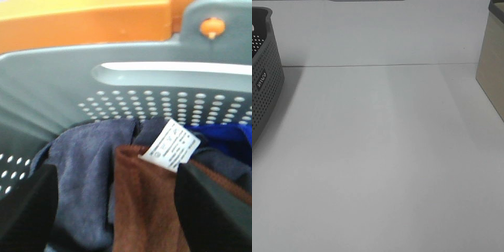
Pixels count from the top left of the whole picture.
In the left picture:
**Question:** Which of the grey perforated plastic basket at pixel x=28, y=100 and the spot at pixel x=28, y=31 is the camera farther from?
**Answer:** grey perforated plastic basket at pixel x=28, y=100

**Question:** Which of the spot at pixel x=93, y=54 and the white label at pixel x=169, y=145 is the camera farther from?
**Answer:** white label at pixel x=169, y=145

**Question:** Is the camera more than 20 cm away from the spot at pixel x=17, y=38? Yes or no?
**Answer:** no

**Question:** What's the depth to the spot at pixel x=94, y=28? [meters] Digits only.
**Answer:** 0.100

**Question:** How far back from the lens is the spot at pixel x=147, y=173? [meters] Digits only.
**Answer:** 0.162

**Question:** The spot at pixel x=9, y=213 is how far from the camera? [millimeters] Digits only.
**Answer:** 77

